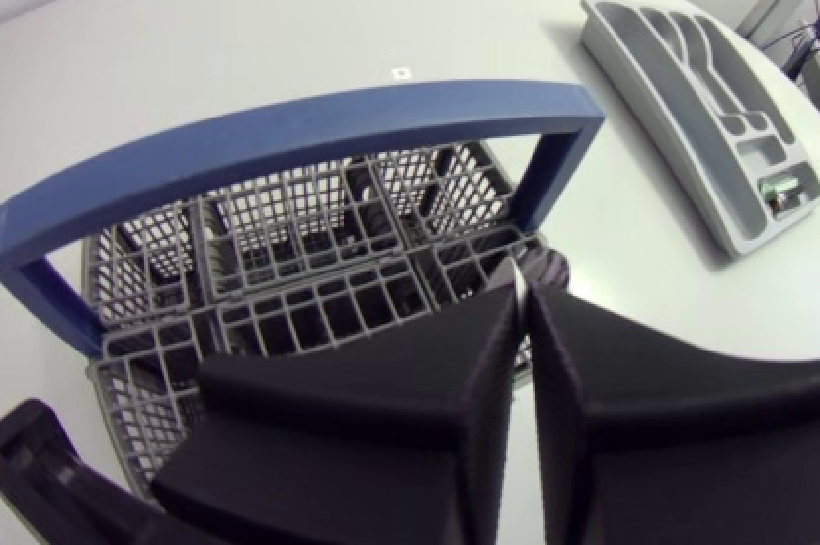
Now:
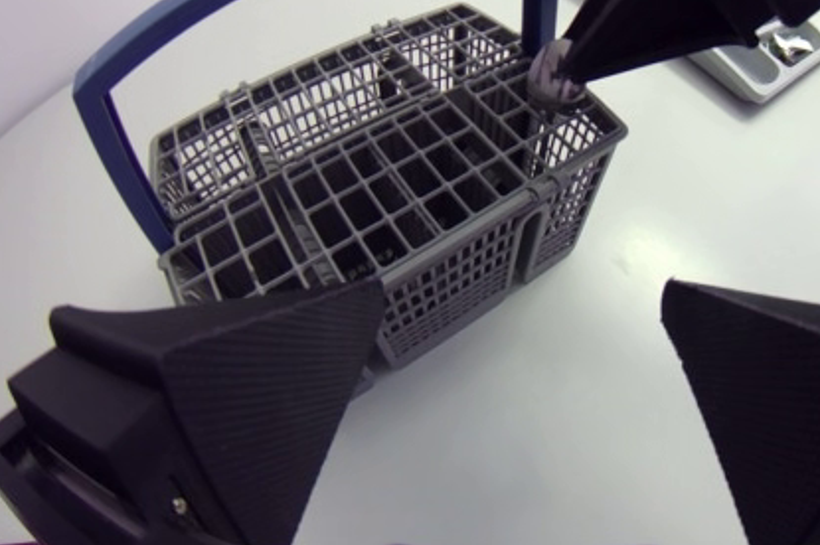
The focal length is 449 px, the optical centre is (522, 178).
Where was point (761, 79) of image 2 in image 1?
[746, 231]
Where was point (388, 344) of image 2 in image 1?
hidden
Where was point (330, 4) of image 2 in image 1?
[333, 10]
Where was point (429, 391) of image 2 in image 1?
hidden
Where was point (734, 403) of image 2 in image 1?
on the gripper
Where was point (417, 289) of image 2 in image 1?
hidden
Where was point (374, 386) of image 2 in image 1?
hidden
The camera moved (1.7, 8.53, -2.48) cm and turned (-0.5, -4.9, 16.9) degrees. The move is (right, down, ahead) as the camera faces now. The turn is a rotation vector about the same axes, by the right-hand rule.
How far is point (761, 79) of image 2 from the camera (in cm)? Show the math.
Same point in image 1: (746, 231)
Lens distortion: too large to triangulate
Depth ≈ 47.0 cm
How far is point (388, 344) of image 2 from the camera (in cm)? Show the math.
Same point in image 1: hidden, so can't triangulate
Depth ≈ 20.2 cm
